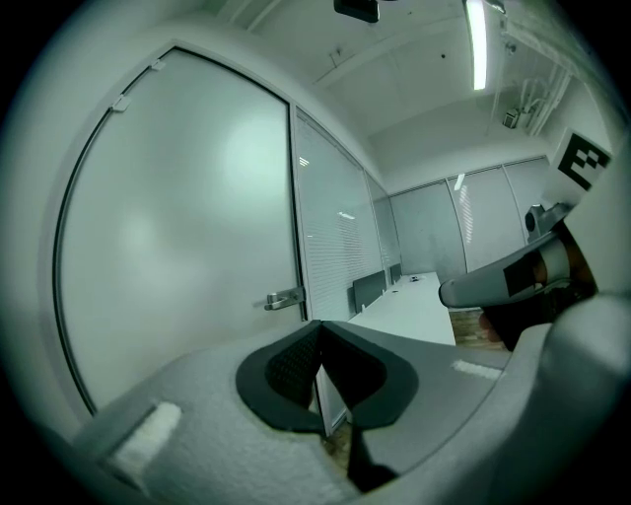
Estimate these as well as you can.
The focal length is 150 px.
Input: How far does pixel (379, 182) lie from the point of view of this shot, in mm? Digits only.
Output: 2153
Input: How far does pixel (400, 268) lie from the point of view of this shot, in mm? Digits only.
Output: 2166
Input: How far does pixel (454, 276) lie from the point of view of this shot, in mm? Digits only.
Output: 1816
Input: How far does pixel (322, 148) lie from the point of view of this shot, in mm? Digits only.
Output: 1079
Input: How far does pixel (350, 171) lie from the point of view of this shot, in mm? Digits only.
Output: 1407
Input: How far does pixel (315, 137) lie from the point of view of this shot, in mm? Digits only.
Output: 1027
